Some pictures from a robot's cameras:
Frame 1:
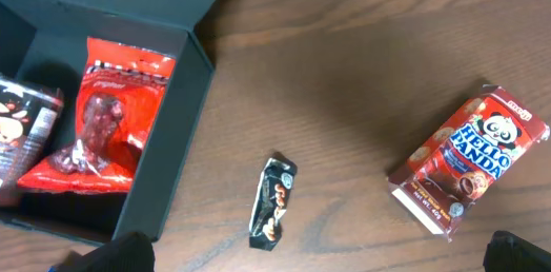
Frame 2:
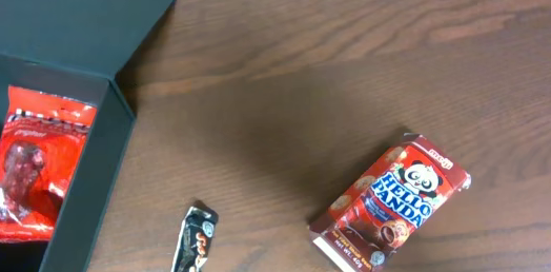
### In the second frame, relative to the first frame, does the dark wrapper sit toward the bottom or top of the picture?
bottom

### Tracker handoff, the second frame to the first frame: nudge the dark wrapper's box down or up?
up

